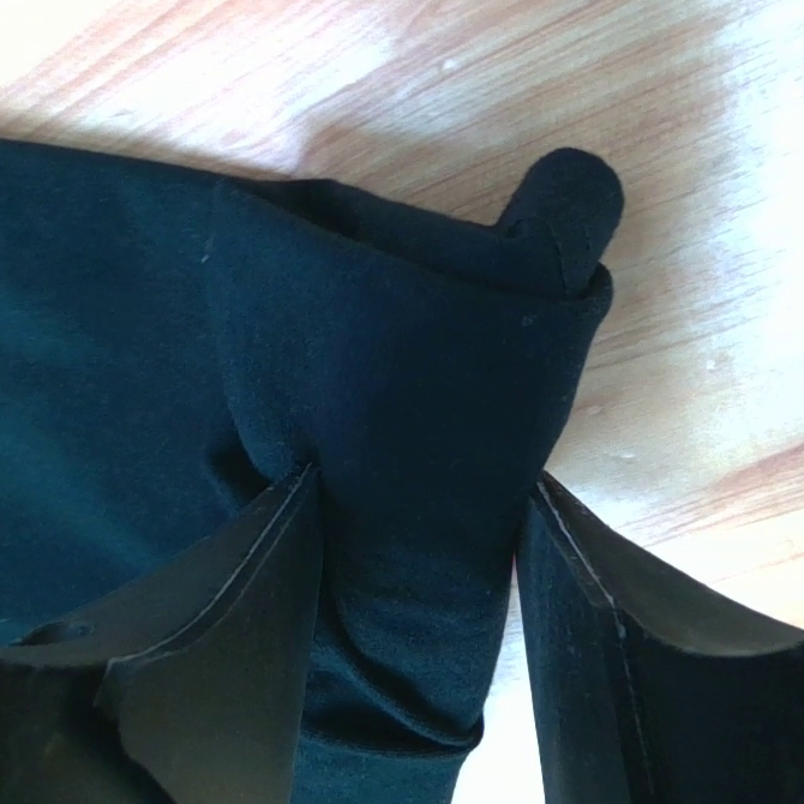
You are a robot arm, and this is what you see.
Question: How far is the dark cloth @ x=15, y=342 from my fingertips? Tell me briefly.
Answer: From the fingertips, the distance to the dark cloth @ x=15, y=342 comes to 8.9 centimeters.

